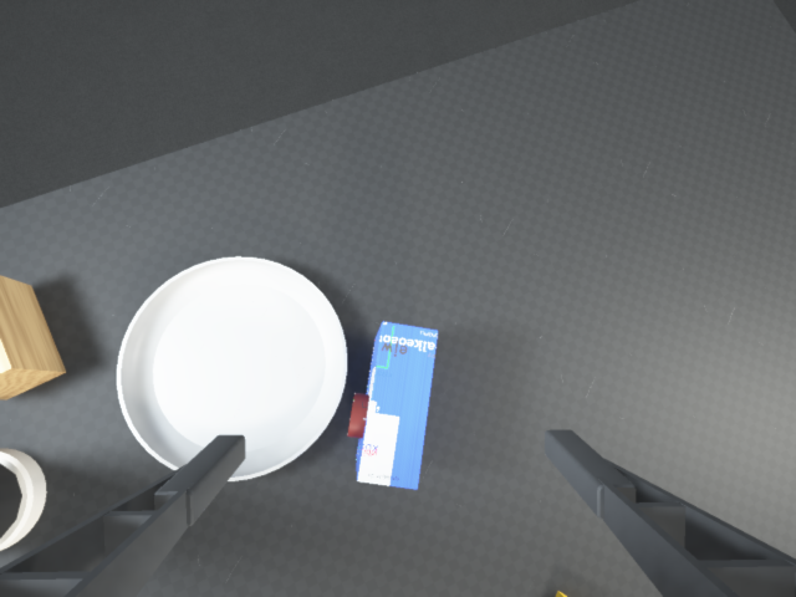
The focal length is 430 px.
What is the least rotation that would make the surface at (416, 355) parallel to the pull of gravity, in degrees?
About 90°.
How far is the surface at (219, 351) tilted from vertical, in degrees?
About 90°.
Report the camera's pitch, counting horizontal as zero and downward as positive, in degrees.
About 76°.
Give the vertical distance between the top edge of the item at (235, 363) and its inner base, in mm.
About 23 mm.
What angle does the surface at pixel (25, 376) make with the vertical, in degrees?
About 0°.
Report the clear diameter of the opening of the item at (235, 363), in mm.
About 207 mm.
